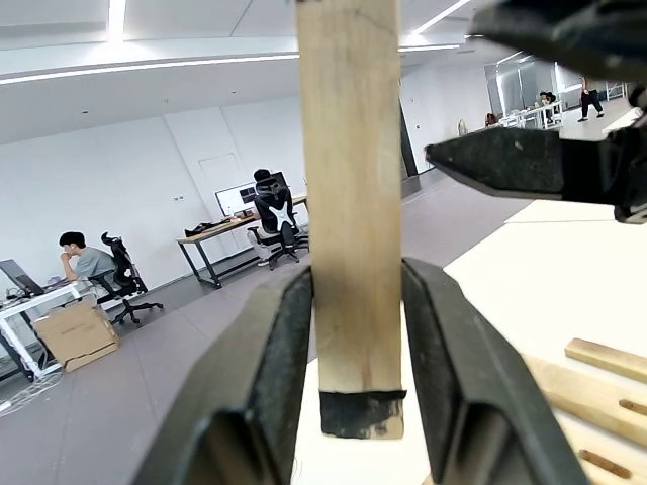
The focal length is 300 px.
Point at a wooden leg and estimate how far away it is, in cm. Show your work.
Pixel: (349, 61)
Edge pixels: (310, 219), (399, 218)
Apparent size = √((399 - 310)² + (219 - 218)²) = 89 px
True size ≈ 2.7 cm
Distance = focal length · true size / apparent size = 300 · 2.7 / 89 = 9.1 cm
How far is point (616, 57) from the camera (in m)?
0.090
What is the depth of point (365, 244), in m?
0.093
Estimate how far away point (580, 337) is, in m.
0.352
